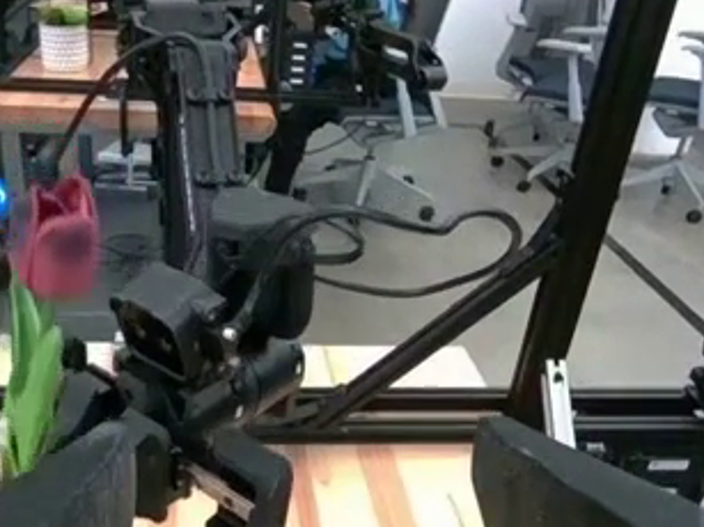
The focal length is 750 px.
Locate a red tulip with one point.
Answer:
(56,237)

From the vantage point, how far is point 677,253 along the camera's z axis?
11.615 ft

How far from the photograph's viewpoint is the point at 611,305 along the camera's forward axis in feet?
9.993

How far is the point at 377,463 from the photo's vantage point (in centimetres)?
75.8

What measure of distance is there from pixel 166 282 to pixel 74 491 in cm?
30.8

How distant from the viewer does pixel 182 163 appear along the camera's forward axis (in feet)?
1.757

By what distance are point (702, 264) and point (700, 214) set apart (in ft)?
1.742

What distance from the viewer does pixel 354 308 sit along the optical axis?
2745mm

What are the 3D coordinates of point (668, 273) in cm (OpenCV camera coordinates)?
(130.3, 5.3, 332.4)

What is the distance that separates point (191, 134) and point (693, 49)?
3841mm

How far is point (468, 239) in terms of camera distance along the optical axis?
3.469m

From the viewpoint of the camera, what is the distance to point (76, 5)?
7.032ft

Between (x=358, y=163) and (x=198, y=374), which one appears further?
(x=358, y=163)

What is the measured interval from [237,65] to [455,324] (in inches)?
12.79

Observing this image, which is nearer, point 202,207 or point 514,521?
point 514,521

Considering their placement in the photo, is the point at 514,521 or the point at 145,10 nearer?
the point at 514,521

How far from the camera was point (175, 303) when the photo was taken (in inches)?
14.25

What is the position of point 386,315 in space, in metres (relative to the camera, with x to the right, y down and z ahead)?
(0.115, 0.190, 2.740)
